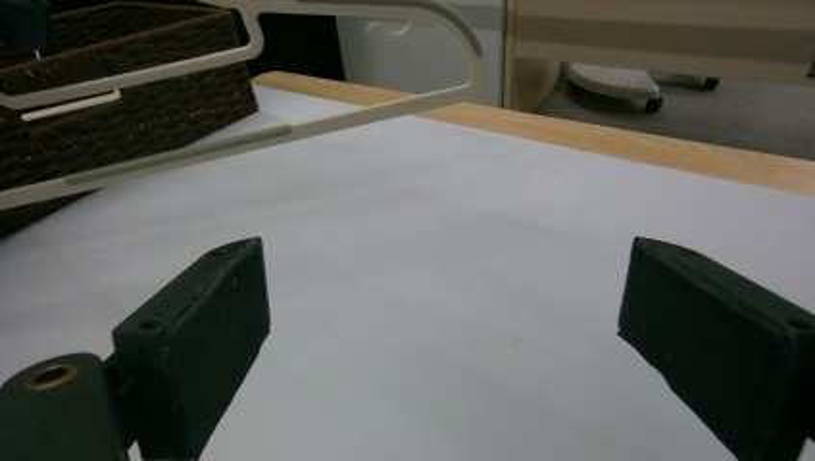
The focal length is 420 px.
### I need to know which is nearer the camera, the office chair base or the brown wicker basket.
The brown wicker basket

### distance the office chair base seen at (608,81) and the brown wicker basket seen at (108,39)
Around 167.7 centimeters

